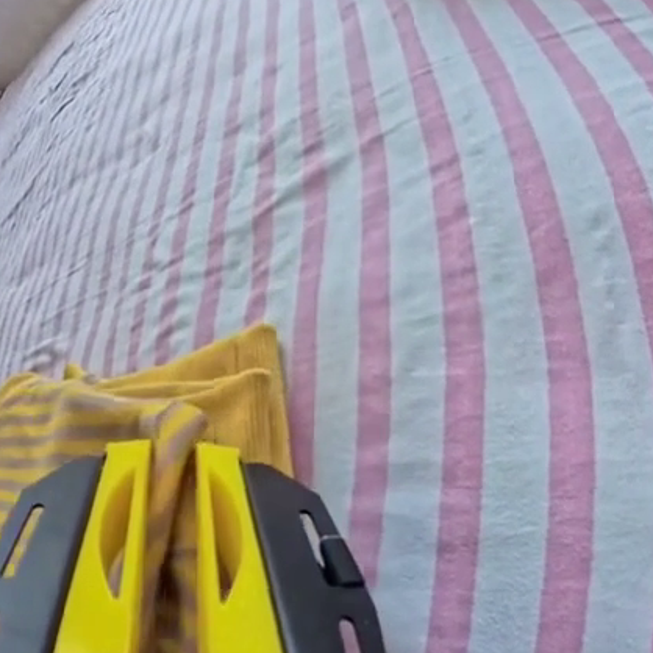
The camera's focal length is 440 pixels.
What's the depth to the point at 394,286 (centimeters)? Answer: 24.3
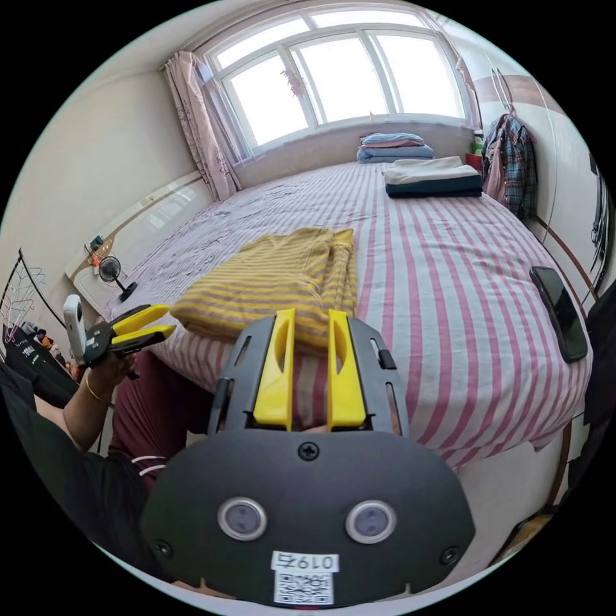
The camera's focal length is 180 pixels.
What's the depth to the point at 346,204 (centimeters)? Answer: 74.2
